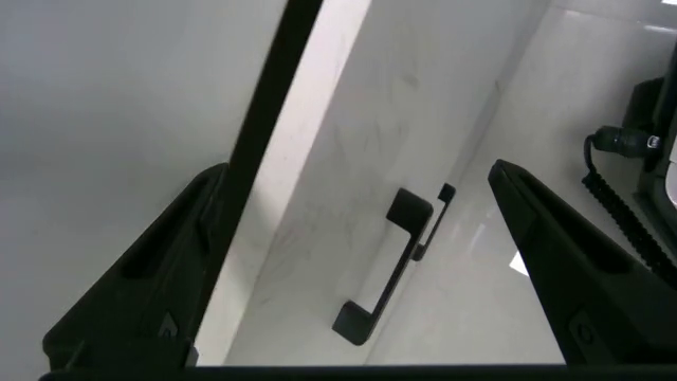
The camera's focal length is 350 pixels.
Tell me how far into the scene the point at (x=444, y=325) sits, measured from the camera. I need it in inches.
25.1in

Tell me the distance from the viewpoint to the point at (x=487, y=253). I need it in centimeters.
66.7cm

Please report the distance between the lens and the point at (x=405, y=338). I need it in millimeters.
653mm

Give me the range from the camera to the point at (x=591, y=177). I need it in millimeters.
454mm

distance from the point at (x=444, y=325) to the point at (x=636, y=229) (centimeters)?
34.1cm

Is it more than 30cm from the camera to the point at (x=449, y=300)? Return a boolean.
True

